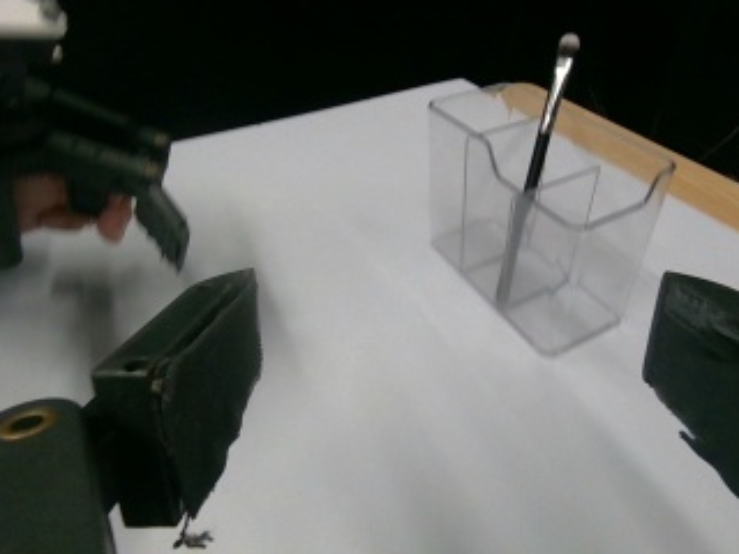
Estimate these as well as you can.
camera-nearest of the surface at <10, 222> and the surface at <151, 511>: The surface at <151, 511>
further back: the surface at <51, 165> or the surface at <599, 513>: The surface at <51, 165>
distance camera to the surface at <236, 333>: 0.09 m
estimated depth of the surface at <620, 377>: 0.25 m
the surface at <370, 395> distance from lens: 0.26 m
